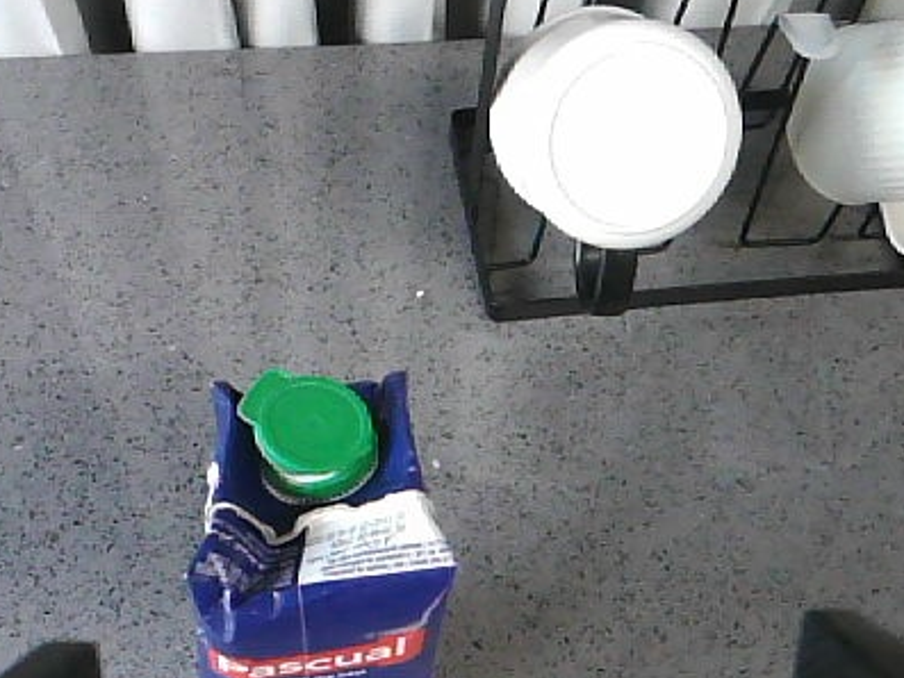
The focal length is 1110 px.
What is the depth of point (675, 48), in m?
0.424
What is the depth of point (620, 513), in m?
0.511
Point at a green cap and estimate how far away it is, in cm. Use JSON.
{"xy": [308, 417], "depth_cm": 29.3}
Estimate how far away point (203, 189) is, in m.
0.578
